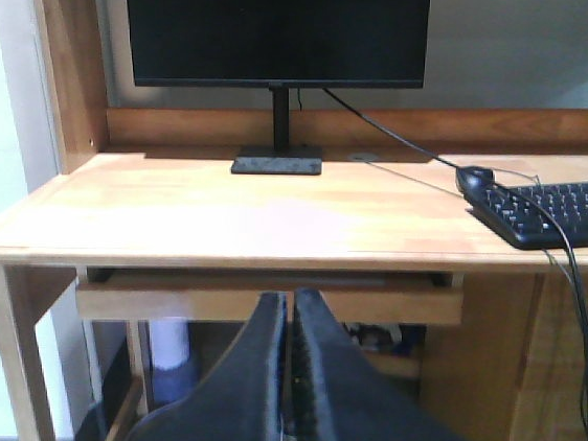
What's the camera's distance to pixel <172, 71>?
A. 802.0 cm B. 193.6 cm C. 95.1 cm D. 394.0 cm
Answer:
C
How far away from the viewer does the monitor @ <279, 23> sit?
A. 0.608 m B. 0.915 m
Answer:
B
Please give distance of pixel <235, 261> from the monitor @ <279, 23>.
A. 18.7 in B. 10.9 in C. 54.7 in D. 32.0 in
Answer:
A
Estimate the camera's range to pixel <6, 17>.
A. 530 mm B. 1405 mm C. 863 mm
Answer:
C
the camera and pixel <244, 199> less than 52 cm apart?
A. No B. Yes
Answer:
A
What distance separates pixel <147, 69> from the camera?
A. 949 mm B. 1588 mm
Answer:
A
